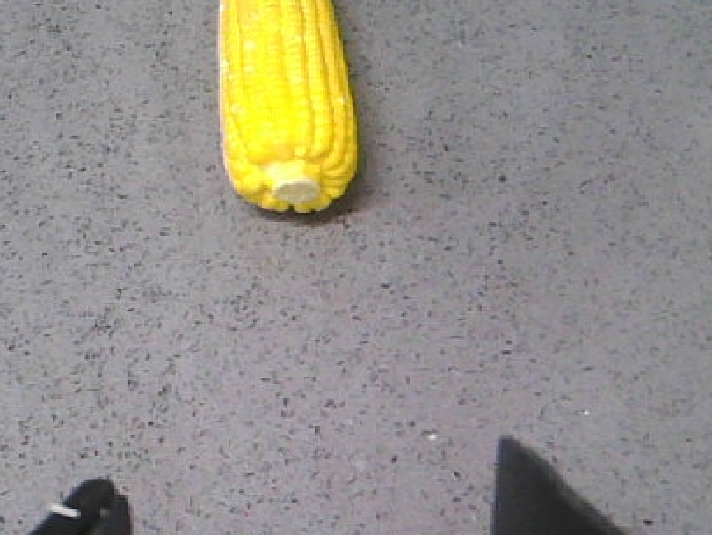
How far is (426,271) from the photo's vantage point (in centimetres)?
32.9

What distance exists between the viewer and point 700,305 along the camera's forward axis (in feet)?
1.075

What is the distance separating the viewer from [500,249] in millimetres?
338

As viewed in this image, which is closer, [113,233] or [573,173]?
[113,233]

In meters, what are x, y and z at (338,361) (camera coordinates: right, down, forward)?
(-0.006, 0.033, 0.304)

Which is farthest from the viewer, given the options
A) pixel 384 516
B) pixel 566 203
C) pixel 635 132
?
pixel 635 132

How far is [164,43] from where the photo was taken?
39.5 centimetres

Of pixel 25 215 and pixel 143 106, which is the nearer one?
pixel 25 215

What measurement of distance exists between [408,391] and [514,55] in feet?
0.597

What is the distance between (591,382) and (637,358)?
0.021 metres

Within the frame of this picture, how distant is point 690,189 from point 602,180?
3.4 cm

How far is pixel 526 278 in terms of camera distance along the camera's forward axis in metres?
0.330

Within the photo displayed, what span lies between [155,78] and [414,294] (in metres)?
0.156

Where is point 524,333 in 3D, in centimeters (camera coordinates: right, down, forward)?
(6.0, 2.4, 31.6)

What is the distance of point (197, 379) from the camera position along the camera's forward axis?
29.6 cm

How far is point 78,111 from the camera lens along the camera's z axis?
0.367m

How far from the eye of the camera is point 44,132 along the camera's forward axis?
35.8cm

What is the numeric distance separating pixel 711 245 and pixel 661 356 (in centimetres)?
5.7

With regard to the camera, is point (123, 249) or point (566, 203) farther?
point (566, 203)

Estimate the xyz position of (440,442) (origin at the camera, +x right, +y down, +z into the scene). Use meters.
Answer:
(0.028, 0.058, 0.288)

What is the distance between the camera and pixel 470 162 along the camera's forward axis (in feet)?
1.192

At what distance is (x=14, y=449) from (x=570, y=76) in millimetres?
279

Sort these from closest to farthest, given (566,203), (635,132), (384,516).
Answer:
(384,516) → (566,203) → (635,132)
